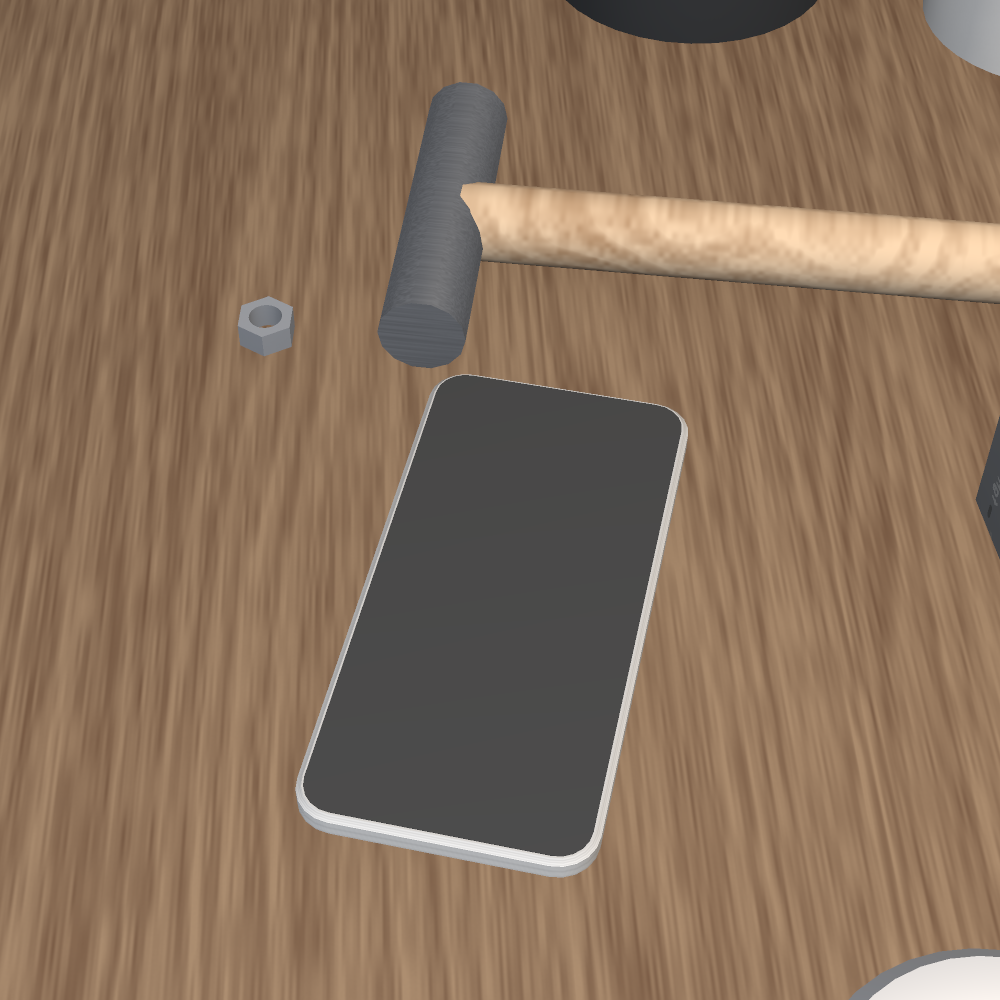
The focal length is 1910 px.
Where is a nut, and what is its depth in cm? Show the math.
Position in the image: (263, 317)
Opposite edges: (238, 326), (294, 326)
Span in the image = 294 - 238 = 56 px
True span ≈ 1.7 cm
Depth = focal length * true span / span in the image = 1910 * 1.7 / 56 = 58.0 cm
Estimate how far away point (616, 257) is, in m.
0.60
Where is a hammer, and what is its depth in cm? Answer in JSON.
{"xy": [636, 237], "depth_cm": 59.9}
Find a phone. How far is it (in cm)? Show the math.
Position in the image: (500, 629)
Opposite edges: (362, 590), (642, 651)
Span in the image = sqrt((642 - 362)^2 + (651 - 590)^2) = 287 px
True span ≈ 7.8 cm
Depth = focal length * true span / span in the image = 1910 * 7.8 / 287 = 51.9 cm
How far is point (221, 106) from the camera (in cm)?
67.6
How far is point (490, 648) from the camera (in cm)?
50.7
